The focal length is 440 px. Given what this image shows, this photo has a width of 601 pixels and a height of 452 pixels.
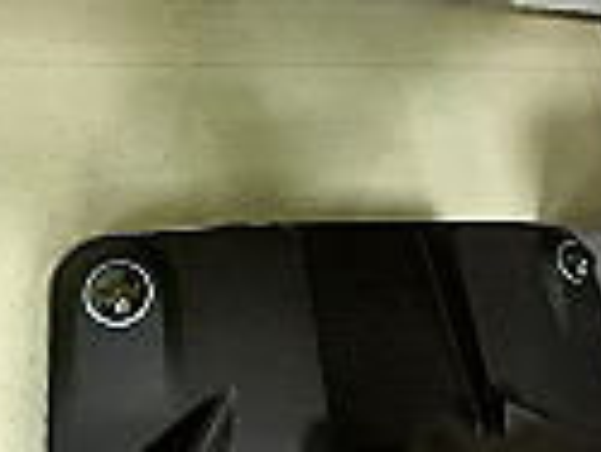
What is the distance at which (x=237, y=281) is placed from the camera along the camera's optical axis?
40.4cm

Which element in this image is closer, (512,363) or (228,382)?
(228,382)

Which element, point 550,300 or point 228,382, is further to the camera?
point 550,300

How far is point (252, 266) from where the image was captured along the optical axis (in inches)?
16.23

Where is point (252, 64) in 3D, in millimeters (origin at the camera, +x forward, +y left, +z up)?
(792, 88, 293)

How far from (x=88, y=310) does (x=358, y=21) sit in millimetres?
791

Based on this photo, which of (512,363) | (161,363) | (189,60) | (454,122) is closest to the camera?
(161,363)

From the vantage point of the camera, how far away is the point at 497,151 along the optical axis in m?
0.983

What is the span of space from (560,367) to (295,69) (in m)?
0.639

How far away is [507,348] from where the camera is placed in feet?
1.607

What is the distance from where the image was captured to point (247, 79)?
2.572ft

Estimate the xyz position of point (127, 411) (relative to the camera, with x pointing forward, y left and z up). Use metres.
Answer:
(0.348, 0.138, -0.148)

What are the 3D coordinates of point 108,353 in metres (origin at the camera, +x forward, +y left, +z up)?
(0.351, 0.155, -0.103)

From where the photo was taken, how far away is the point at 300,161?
2.598ft

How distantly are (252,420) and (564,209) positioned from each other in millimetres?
957

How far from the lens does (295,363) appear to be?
0.399 meters

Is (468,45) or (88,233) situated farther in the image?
(468,45)

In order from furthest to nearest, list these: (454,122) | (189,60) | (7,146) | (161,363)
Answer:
(454,122) → (189,60) → (7,146) → (161,363)

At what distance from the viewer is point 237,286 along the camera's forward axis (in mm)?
403

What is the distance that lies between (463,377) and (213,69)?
2.031ft

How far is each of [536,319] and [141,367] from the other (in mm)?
439

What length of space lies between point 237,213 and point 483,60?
70.6 centimetres

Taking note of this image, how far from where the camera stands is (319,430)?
386 millimetres
